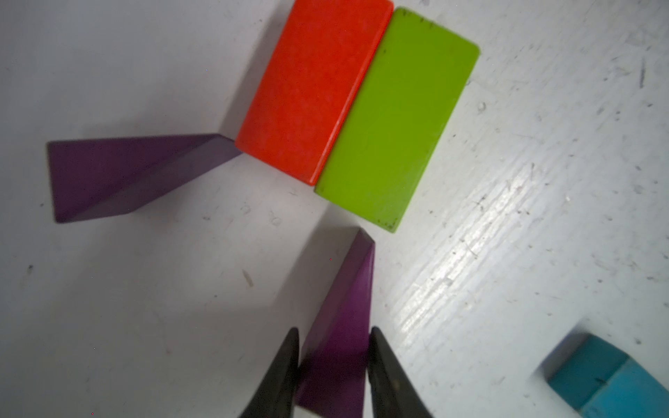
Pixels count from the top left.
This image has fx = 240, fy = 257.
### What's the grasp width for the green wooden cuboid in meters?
0.029 m

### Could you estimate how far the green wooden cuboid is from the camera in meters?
0.073 m

